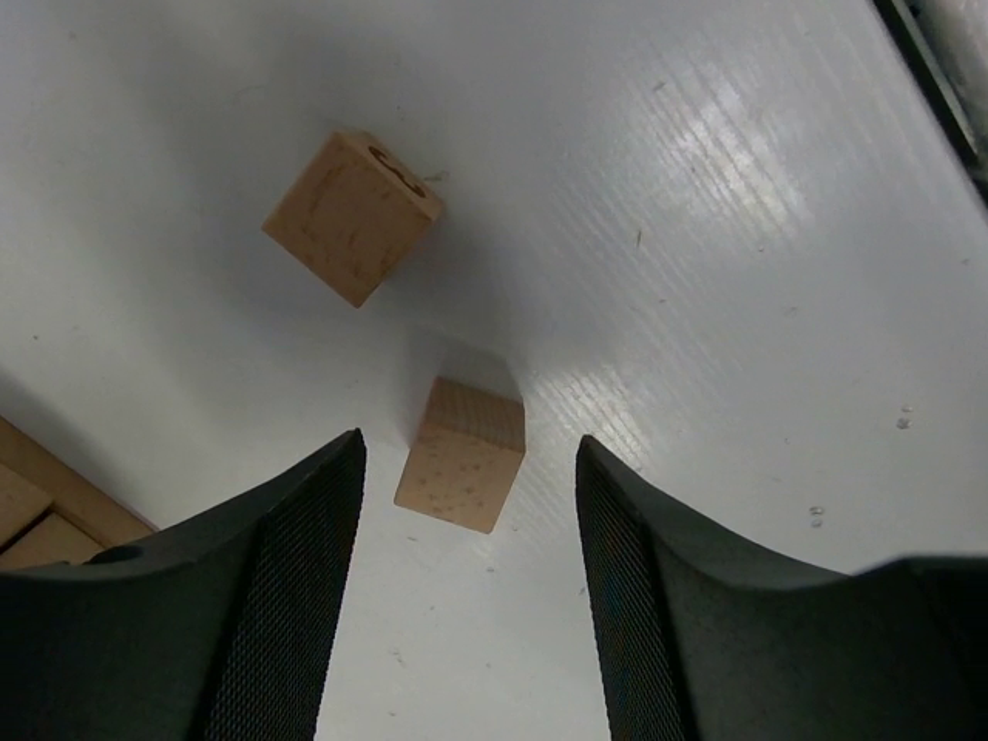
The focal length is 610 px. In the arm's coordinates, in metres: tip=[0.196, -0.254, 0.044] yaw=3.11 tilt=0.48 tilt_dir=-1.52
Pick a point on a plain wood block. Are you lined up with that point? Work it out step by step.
Plain wood block: pixel (53, 541)
Spot straight below the gripper: (475, 407)
Error right in the image ≈ -0.133 m
Error up in the image ≈ -0.046 m
Image right, in the arm's axes = (cos(yaw), sin(yaw)) = (cos(3.11), sin(3.11)) = (-1.000, 0.032)
Image up, in the arm's axes = (-sin(yaw), cos(yaw)) = (-0.032, -1.000)
Move = error right × image right + error up × image up = -0.133 × (-1.000, 0.032) + (-0.046) × (-0.032, -1.000) = (0.134, 0.042) m
Goal = tip + move = (0.196, -0.254) + (0.134, 0.042) = (0.330, -0.212) m
Distance to move = √(0.134² + 0.042²) = 0.140 m
Lined up (within 0.02 m)? 0.140 ≥ 0.02, so no
